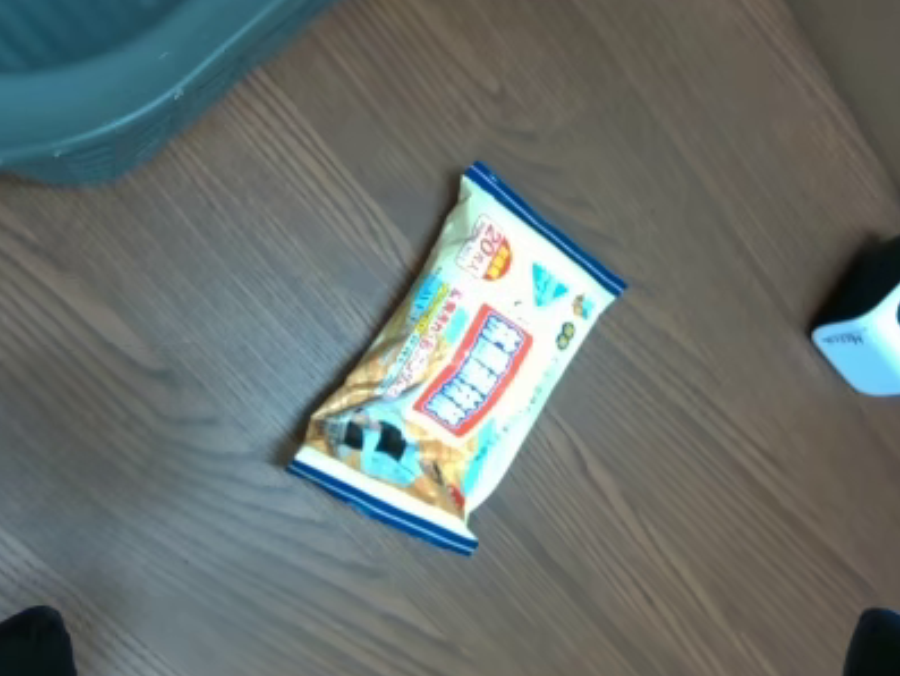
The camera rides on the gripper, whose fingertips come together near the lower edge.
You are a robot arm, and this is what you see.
Is the glossy packet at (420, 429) located at the right of the gripper, in this picture? Answer yes or no.
Answer:
no
how far forward must the claw go to be level with the glossy packet
Answer:
32.7 centimeters
